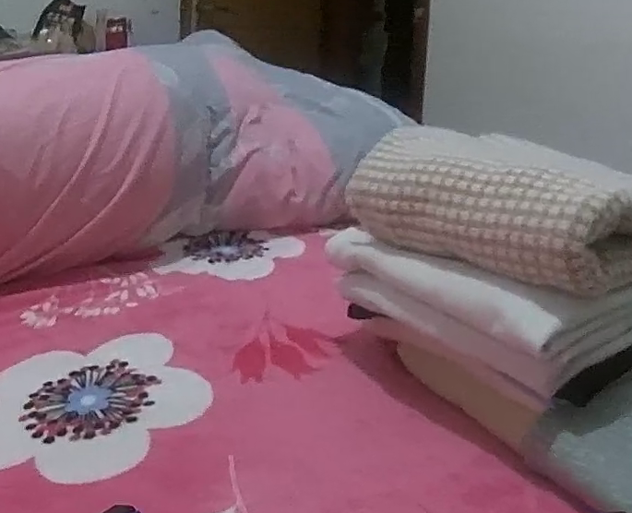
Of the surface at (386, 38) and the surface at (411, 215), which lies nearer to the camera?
surface at (411, 215)

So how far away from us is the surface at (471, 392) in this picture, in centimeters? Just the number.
59.6

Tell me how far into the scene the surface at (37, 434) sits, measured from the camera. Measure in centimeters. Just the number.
56.2

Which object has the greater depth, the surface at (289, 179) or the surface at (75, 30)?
surface at (75, 30)

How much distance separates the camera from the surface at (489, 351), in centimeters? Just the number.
51.9

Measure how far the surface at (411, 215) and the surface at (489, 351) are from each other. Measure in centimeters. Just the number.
13.8

